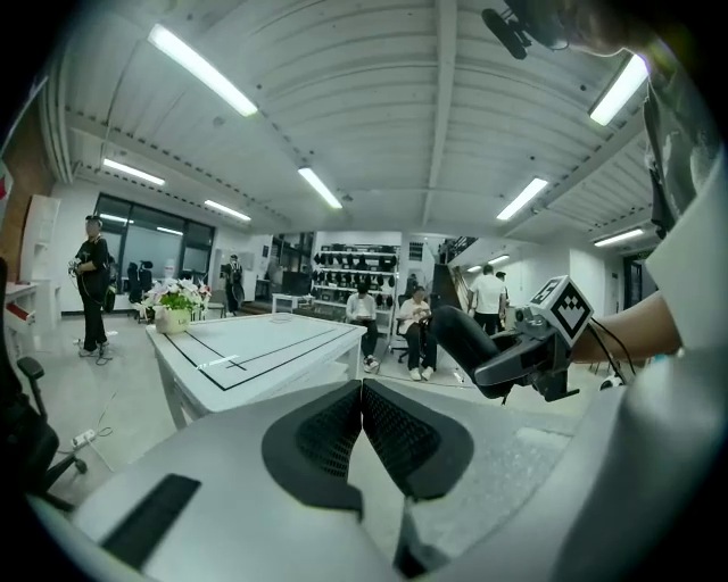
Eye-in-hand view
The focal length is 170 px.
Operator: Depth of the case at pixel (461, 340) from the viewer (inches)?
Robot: 7.7 inches.
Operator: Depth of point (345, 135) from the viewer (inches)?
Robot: 66.5 inches.
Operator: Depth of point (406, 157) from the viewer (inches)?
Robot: 77.2 inches.
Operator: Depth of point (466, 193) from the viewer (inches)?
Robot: 96.2 inches.
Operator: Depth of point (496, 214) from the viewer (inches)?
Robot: 112.1 inches.
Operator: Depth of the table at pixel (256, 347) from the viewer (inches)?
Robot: 18.2 inches.
